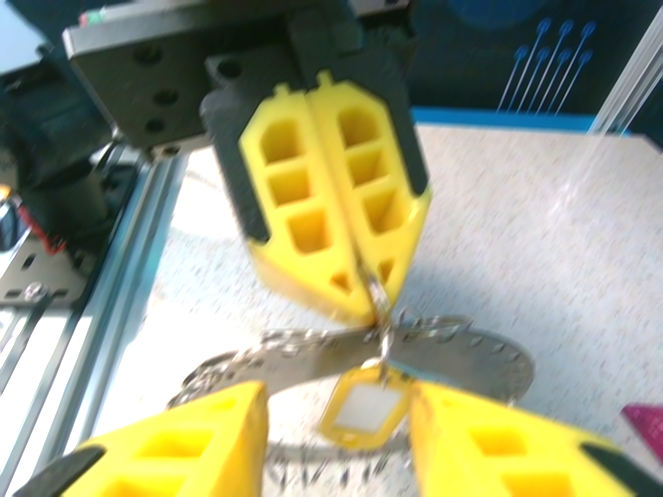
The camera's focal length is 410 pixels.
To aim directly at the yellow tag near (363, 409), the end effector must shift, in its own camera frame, down.
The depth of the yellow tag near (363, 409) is 11.6 cm.
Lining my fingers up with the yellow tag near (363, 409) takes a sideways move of 0.7 cm right.
